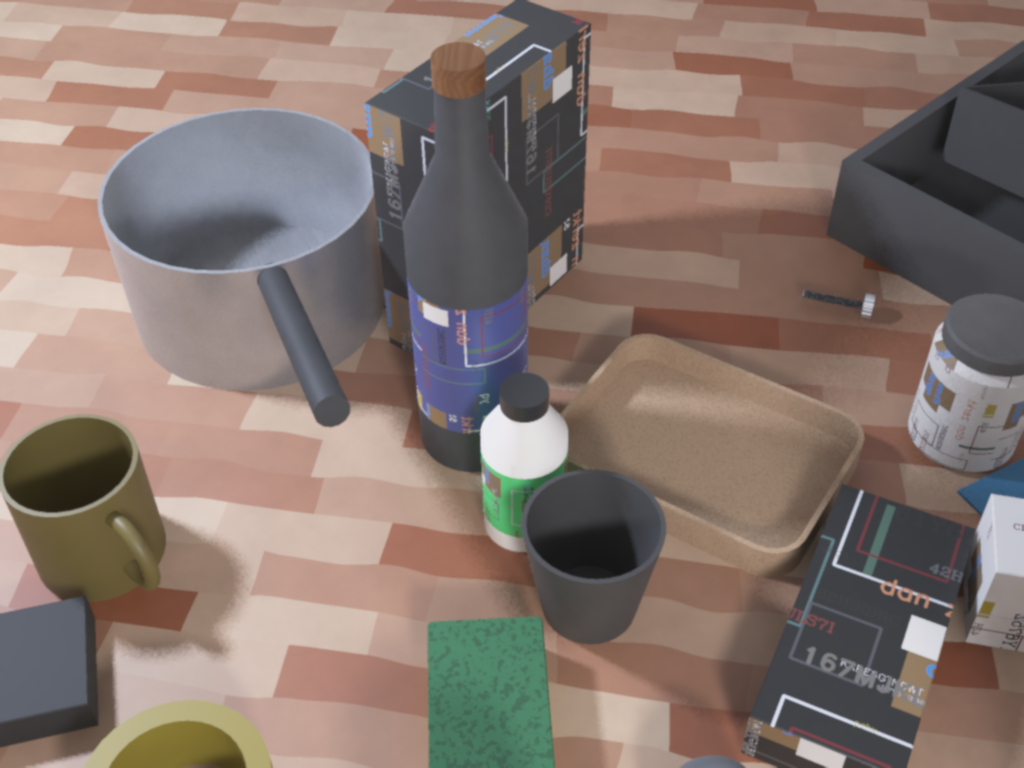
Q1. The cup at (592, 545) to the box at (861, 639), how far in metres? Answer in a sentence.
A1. The real-world distance between the cup at (592, 545) and the box at (861, 639) is approximately 0.173 m.

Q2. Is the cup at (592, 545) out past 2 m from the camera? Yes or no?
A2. No

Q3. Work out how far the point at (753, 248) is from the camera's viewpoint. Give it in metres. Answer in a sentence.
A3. Measured from the camera, the point at (753, 248) is 1.044 m away.

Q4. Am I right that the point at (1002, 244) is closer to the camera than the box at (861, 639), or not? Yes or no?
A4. No

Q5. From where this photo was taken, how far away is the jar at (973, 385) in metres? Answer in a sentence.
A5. Measured from the camera, the jar at (973, 385) is 0.812 m away.

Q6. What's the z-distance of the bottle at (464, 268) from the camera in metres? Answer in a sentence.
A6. The bottle at (464, 268) appears at a camera distance of 0.745 m.

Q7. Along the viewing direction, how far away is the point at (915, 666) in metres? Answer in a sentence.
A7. The depth of the point at (915, 666) is 0.717 m.

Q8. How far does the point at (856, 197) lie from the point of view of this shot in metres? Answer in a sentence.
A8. The range from the camera to the point at (856, 197) is 1.011 m.

